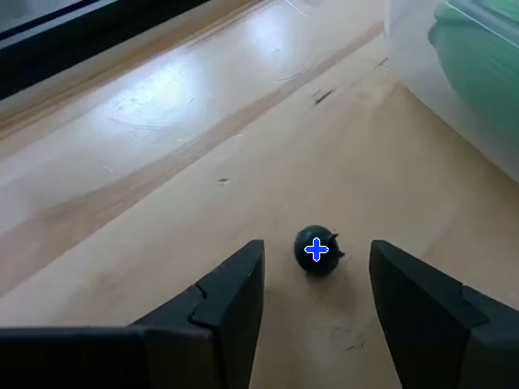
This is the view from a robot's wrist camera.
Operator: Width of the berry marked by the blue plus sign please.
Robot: I'd put it at 1.6 cm.
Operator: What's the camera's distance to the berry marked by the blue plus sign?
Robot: Roughly 11.5 cm.
